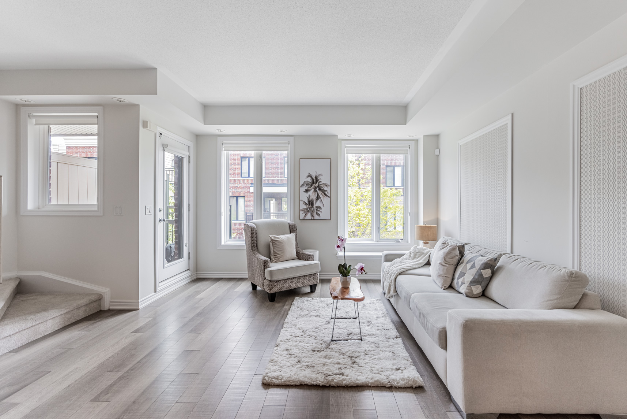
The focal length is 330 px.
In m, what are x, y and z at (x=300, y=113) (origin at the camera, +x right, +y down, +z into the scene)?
(-0.20, -1.40, 4.78)

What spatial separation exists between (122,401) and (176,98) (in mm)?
3246

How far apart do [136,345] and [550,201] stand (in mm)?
3683

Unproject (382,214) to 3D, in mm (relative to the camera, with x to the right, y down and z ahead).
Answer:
(1221, 94, 5798)

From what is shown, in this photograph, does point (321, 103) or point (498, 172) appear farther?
point (321, 103)

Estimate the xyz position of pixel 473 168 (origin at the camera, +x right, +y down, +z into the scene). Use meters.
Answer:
(1.97, -0.50, 4.03)

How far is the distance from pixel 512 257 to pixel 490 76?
1609mm

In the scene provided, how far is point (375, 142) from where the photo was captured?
576 cm

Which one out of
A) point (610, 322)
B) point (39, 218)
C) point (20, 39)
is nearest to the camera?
point (610, 322)

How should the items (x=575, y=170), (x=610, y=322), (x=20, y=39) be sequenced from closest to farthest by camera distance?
(x=610, y=322)
(x=575, y=170)
(x=20, y=39)

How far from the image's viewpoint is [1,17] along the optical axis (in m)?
2.50

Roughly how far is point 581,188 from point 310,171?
375cm

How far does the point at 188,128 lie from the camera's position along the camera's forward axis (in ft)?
16.7

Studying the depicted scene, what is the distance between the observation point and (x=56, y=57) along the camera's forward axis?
3.20 metres

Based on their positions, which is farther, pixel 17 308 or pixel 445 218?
pixel 445 218

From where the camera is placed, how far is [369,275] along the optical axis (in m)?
5.49

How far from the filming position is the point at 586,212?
230 cm

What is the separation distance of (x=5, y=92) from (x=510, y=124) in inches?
207

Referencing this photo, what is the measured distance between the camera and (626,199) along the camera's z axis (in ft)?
6.60

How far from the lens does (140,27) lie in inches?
105

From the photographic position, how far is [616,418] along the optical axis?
184 cm

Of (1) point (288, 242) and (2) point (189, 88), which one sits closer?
(2) point (189, 88)

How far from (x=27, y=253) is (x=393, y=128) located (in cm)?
506
